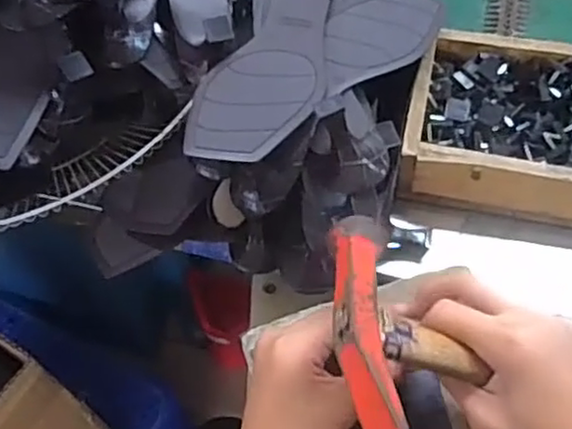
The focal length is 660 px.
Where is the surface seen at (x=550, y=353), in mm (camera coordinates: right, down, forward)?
(132, 69, 336)

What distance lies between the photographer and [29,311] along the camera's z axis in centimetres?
108.7

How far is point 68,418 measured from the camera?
0.755 meters

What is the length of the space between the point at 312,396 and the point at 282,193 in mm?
152

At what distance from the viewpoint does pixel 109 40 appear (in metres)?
0.508

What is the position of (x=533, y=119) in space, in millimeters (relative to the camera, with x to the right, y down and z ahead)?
(208, -80, 555)

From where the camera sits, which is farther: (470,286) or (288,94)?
(288,94)

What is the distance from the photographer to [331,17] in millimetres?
539

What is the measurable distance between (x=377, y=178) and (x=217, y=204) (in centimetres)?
13.4

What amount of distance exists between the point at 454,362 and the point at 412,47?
0.272m

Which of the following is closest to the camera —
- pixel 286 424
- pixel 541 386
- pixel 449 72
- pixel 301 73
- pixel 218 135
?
pixel 541 386

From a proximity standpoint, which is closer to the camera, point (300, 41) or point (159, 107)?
point (300, 41)

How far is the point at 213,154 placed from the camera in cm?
42.9

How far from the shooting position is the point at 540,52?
1.856ft

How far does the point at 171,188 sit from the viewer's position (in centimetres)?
54.4

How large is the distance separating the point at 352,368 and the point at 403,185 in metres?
0.249

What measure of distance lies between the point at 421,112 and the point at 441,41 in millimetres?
86

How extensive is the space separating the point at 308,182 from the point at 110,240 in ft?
0.617

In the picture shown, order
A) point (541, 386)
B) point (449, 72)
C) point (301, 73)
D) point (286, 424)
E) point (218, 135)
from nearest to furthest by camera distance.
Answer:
point (541, 386) → point (286, 424) → point (218, 135) → point (301, 73) → point (449, 72)

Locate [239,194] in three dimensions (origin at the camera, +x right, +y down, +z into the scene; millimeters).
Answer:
(-35, -15, 494)

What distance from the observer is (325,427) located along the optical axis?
1.257 feet

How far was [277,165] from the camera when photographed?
18.32 inches

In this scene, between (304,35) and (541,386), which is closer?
(541,386)
